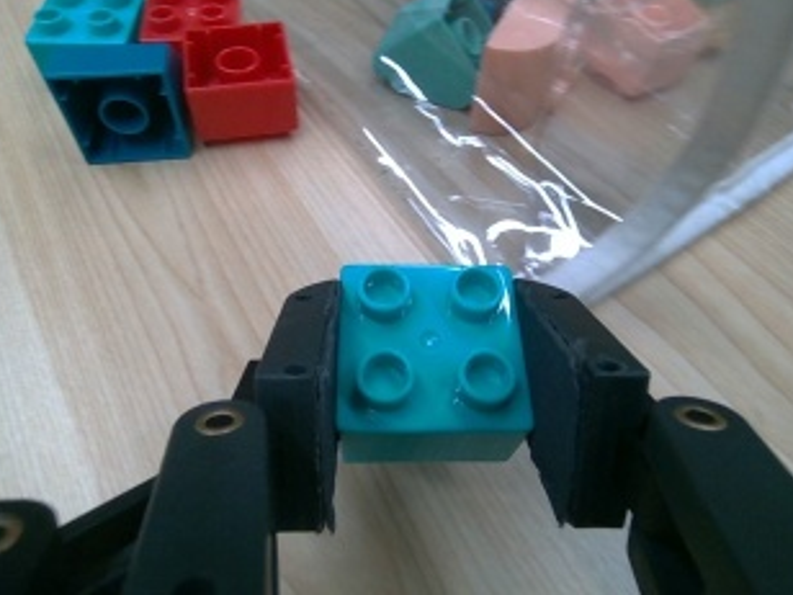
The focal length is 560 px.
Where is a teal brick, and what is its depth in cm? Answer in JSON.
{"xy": [431, 385], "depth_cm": 9.0}
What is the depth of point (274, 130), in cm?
17.6
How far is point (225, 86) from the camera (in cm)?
16.0
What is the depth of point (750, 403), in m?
0.139
